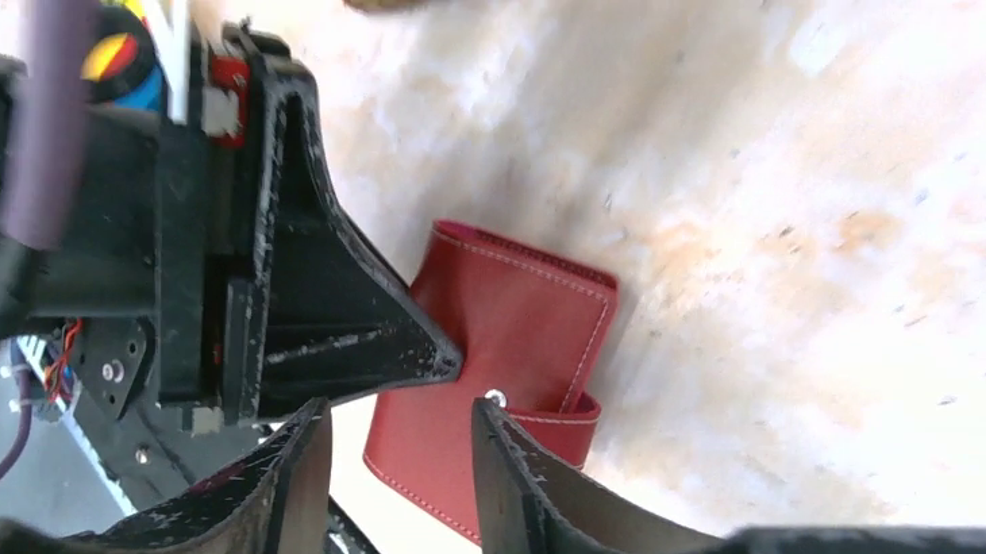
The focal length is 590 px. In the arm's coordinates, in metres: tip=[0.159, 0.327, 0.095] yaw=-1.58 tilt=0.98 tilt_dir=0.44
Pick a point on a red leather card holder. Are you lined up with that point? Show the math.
Red leather card holder: at (523, 304)
Going straight down, the gripper lands at: (506, 384)
Gap right in the image ≈ 0.006 m
Gap up in the image ≈ 0.028 m
Image right, in the arm's axes = (cos(yaw), sin(yaw)) = (cos(-1.58), sin(-1.58)) = (-0.009, -1.000)
Image up, in the arm's axes = (-sin(yaw), cos(yaw)) = (1.000, -0.009)
Move = gap right * image right + gap up * image up = 0.006 * (-0.009, -1.000) + 0.028 * (1.000, -0.009) = (0.028, -0.006) m
New position = tip + move = (0.159, 0.327) + (0.028, -0.006) = (0.187, 0.321) m
Length of the move = sqrt(0.028^2 + (-0.006)^2) = 0.029 m
Lined up (within 0.02 m)? 0.029 >= 0.02, so no
